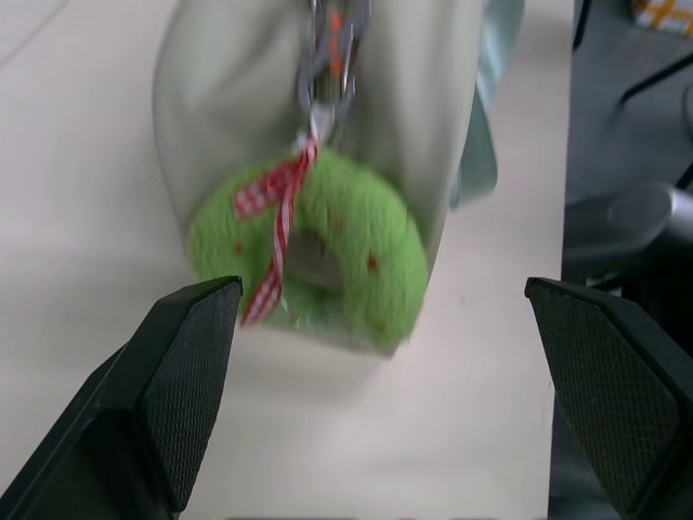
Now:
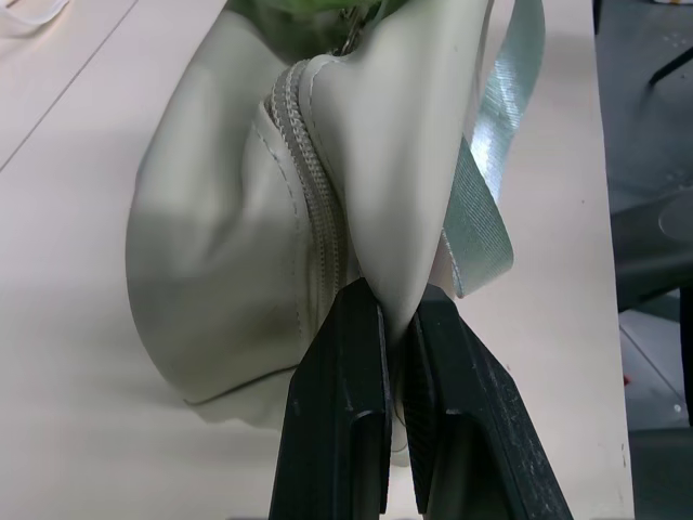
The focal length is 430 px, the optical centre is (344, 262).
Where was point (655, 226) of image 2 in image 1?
[604, 217]
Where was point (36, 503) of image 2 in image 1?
[25, 372]
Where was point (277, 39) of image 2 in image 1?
out of view
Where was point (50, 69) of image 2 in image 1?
out of view
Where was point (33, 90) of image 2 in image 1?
[30, 2]
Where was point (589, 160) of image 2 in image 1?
[551, 138]
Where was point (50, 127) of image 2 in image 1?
[48, 41]
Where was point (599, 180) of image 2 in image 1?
[557, 156]
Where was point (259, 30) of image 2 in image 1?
out of view
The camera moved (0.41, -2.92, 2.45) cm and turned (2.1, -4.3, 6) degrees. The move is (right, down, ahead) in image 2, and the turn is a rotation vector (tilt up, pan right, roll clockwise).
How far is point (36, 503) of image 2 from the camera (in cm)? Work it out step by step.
In image 1: (25, 372)
Lens distortion: small
Without the rotation = (25, 372) rotated by (-2.1, 4.3, -6) degrees = (83, 413)
Shift in y = 413 − 503 = -90 px
Pixels from centre = 413 − 262 = 151 px
Depth = (focal length × move down − pixels from centre × move ahead) / shift = (430 × (-2.92) − 151 × 2.45) / (-90) = (-1255.6 − 369.95) / (-90) = -1625.55 / (-90) = 18.1 cm
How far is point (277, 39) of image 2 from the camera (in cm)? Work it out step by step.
In image 1: out of view, so can't triangulate
Depth ≈ 12.2 cm
